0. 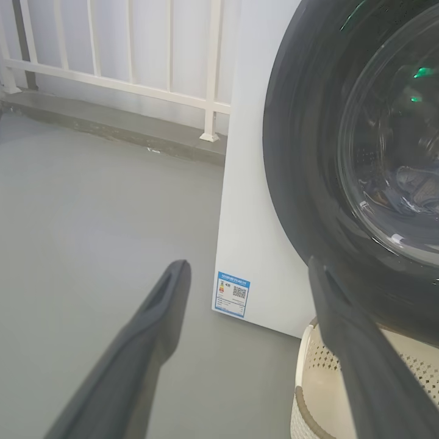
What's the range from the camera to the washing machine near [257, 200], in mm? 478 mm.
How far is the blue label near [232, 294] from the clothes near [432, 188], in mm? 420 mm.
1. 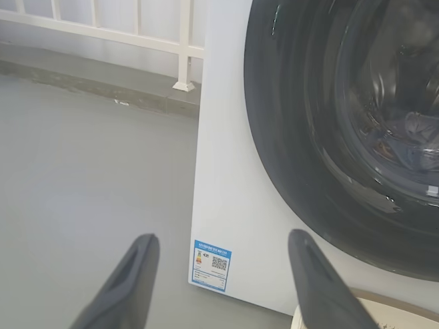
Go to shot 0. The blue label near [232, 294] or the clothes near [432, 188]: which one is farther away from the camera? The blue label.
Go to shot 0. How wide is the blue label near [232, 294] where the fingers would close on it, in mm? 68 mm.
